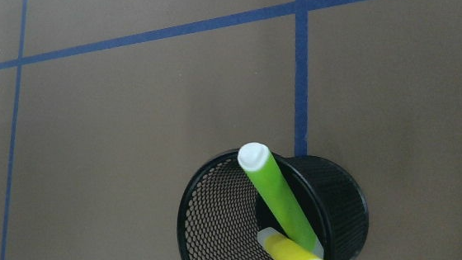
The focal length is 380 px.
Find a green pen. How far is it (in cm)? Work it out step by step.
Location: (256, 161)
Endpoints: (270, 209), (293, 195)
Size in the image = √((293 - 270)² + (209 - 195)²) = 27 px
Real size ≈ 1.3 cm
Distance = focal length · real size / size in the image = 380 · 1.3 / 27 = 18.3 cm
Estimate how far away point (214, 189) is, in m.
0.25
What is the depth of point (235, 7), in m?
0.33
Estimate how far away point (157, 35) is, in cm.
38.2
